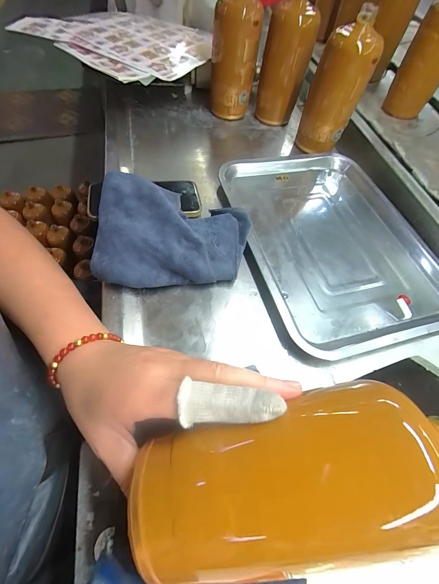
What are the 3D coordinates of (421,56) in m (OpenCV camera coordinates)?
(0.372, -0.433, 0.499)

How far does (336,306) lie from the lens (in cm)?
34.1

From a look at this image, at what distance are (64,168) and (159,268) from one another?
179.4cm

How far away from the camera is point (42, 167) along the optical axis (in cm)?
164.2

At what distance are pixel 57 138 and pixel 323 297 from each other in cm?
199.2

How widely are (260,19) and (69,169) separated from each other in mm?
1608

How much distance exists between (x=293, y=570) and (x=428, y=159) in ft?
2.15

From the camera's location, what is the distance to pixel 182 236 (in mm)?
310

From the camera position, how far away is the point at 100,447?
0.556 feet

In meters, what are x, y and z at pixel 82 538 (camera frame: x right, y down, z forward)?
(-0.101, 0.183, 0.187)

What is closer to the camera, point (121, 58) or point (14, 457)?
point (14, 457)

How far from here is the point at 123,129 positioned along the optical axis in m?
0.49

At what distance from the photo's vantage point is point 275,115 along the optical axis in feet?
1.81

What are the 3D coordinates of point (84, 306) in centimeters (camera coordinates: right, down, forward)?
(-13.1, 1.4, 25.1)

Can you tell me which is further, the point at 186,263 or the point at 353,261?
the point at 353,261

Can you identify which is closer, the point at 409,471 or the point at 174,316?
the point at 409,471

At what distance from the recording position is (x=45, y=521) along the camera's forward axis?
0.22 metres

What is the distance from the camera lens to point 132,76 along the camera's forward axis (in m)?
0.46

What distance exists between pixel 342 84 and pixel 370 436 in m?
0.57

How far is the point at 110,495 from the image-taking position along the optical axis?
201 mm

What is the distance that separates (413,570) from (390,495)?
0.534ft

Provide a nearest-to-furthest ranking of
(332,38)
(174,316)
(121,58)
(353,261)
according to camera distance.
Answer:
(174,316)
(353,261)
(332,38)
(121,58)

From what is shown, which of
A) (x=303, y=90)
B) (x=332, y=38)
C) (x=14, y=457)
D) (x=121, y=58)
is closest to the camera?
(x=14, y=457)
